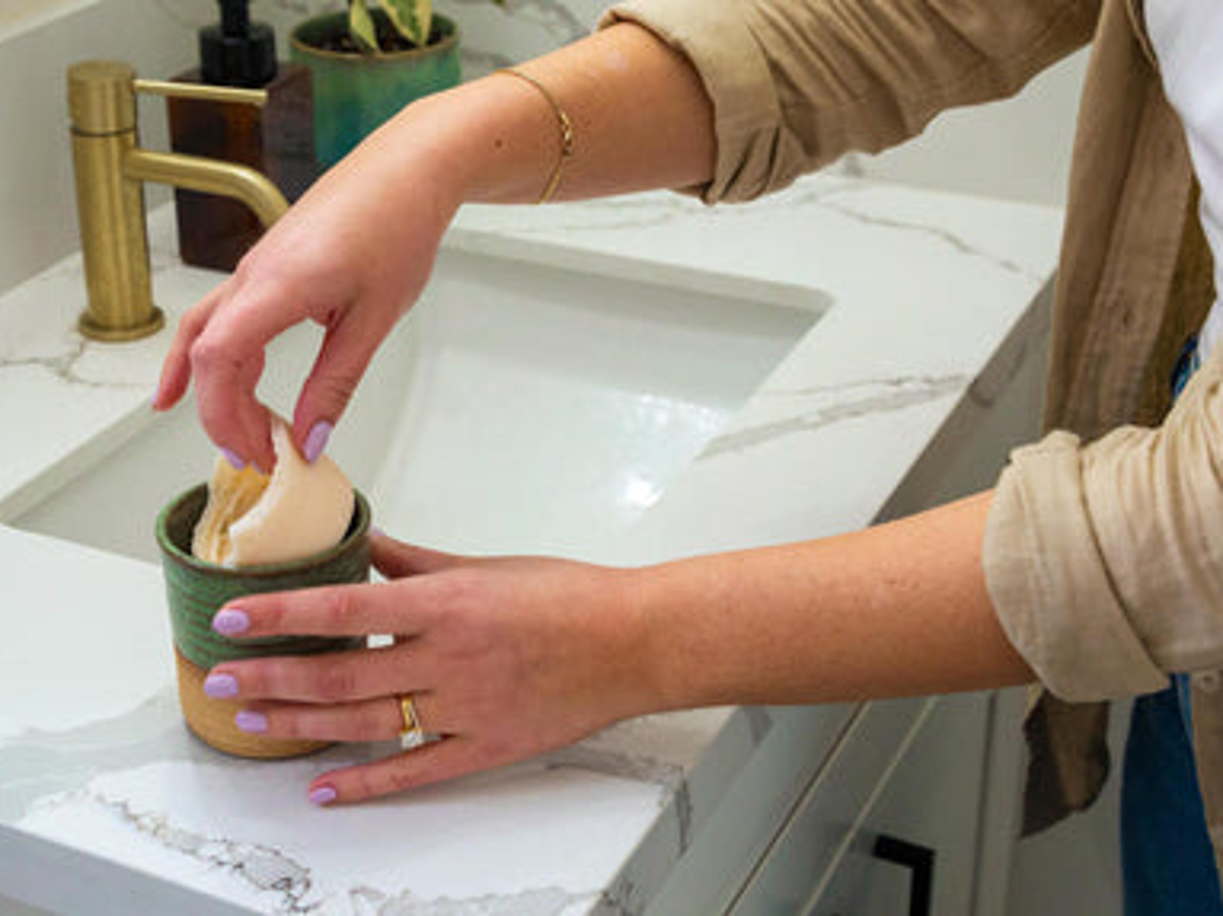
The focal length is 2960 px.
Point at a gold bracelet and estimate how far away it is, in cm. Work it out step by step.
Location: (566, 135)
Opposite edges: (531, 78), (560, 183)
Size in the image = √((560 - 531)² + (183 - 78)²) = 109 px
Actual size ≈ 4.7 cm
Distance from the camera = focal length · actual size / size in the image = 2960 · 4.7 / 109 = 127.6 cm
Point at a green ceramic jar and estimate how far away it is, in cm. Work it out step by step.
Location: (237, 582)
Opposite edges: (167, 588), (365, 579)
Size in the image = √((365 - 167)² + (588 - 579)²) = 198 px
Actual size ≈ 7.3 cm
Distance from the camera = focal length · actual size / size in the image = 2960 · 7.3 / 198 = 109.1 cm
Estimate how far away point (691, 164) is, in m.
1.306
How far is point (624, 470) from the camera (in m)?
1.525
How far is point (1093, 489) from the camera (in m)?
1.062
